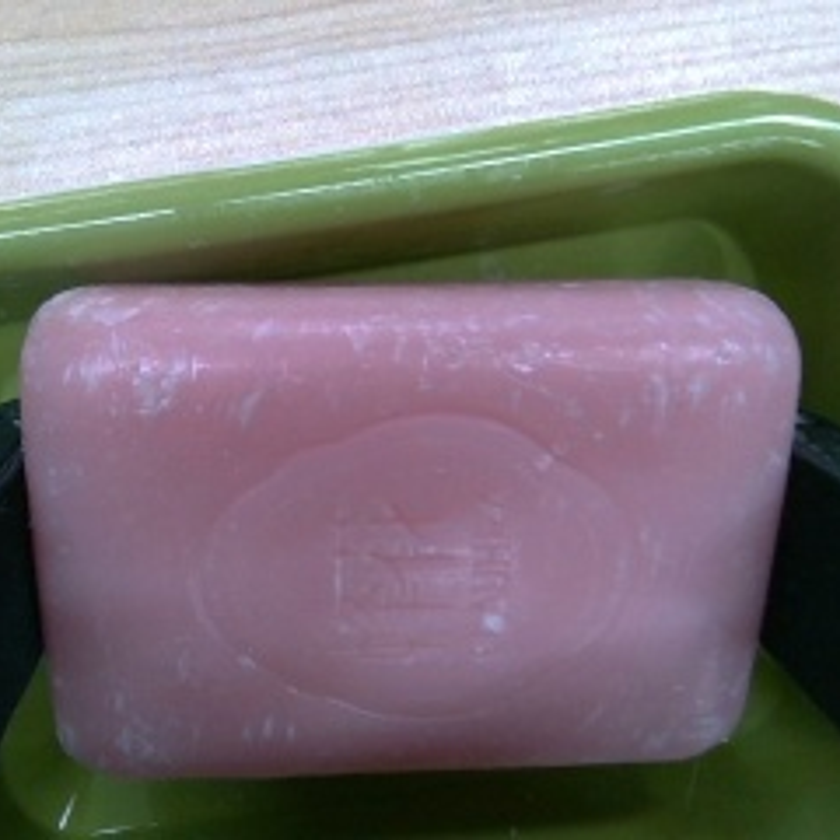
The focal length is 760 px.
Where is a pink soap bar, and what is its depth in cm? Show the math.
Location: (407, 502)
Endpoints: (38, 533), (776, 524)
Size in the image = √((776 - 38)² + (533 - 524)²) = 738 px
Real size ≈ 7.2 cm
Distance = focal length × real size / size in the image = 760 × 7.2 / 738 = 7.4 cm
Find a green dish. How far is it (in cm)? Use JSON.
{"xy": [747, 187], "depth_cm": 8.8}
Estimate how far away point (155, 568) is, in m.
0.07
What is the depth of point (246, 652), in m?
0.07
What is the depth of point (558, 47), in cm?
11.0
